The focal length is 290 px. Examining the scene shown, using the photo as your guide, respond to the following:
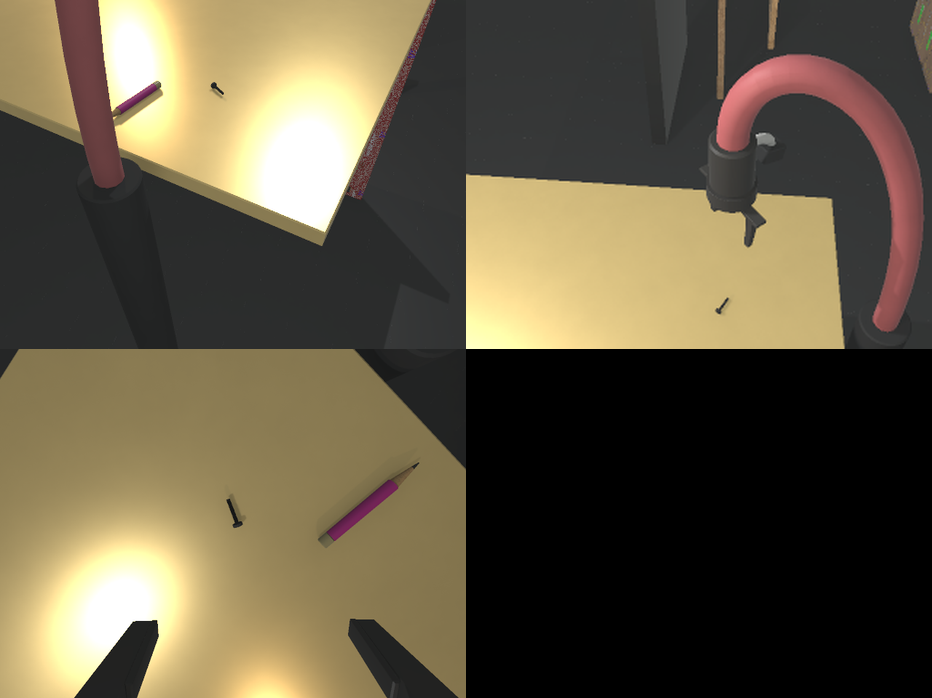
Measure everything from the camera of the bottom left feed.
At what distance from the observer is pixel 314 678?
40.4 centimetres

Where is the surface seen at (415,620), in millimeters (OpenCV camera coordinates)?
(239, 128, 383)

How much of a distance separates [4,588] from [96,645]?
0.14 meters

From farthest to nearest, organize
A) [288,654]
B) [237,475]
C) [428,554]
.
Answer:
[288,654] > [428,554] > [237,475]

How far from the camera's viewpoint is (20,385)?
12.27 inches

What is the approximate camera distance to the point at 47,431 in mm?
323

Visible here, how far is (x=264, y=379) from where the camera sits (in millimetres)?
311

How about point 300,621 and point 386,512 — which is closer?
point 386,512

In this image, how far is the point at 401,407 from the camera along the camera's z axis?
1.046 feet

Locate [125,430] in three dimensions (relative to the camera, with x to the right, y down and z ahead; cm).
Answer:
(-11.7, -10.3, 32.3)

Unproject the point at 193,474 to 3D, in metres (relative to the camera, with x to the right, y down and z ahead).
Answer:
(-0.044, -0.056, 0.335)

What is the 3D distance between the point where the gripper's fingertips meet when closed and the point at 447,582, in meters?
0.37

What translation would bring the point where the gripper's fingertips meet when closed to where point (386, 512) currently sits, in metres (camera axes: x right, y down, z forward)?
(0.174, -0.053, 0.234)

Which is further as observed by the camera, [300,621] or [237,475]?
[300,621]

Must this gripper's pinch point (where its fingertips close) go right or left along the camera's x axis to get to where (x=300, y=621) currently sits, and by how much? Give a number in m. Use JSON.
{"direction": "right", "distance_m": 0.080}

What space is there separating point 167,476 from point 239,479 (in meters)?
0.08

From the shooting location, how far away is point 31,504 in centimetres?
34.3

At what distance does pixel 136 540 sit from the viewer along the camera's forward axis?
0.35 meters

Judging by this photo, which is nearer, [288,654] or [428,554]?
[428,554]

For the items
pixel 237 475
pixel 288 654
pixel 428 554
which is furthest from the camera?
pixel 288 654

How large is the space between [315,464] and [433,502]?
0.15 metres

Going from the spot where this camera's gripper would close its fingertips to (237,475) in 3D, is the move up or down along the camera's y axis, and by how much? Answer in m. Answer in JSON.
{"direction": "up", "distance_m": 0.094}

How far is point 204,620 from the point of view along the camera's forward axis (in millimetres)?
381

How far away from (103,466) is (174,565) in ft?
0.46

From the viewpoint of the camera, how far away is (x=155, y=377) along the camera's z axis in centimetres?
31.0

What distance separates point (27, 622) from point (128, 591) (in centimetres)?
14.3

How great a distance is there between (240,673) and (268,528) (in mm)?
208
